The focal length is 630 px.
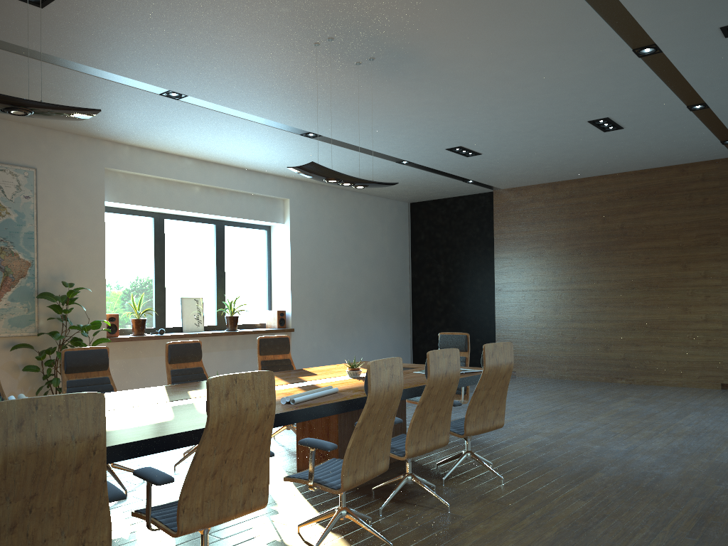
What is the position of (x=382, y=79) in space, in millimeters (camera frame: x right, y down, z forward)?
(191, -2247, 6371)

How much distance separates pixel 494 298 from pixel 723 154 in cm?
473

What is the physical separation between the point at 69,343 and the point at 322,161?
4.53 metres

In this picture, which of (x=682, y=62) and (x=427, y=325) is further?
(x=427, y=325)

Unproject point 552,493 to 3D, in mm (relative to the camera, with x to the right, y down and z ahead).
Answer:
(1417, 1439, 4728)

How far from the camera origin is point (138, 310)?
29.6 feet

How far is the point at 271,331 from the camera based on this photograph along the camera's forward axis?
10.7m

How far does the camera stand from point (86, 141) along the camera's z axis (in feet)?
27.2

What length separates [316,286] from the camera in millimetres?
11658

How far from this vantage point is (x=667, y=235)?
10619 millimetres

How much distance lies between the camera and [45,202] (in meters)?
7.86

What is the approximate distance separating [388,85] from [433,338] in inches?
309

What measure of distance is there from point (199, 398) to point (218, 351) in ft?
18.8

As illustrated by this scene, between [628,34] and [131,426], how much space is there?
501 cm

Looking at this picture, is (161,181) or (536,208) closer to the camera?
(161,181)

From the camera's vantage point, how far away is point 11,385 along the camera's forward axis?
751 cm

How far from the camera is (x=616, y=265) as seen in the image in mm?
11149

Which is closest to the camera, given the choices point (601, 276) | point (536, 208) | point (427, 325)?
point (601, 276)

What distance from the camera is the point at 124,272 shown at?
30.3ft

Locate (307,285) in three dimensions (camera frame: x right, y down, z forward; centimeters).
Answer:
(-103, -30, 1149)

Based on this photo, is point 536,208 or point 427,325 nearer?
point 536,208

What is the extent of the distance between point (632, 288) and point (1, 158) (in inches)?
384

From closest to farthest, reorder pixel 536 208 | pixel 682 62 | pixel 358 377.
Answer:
pixel 358 377 → pixel 682 62 → pixel 536 208
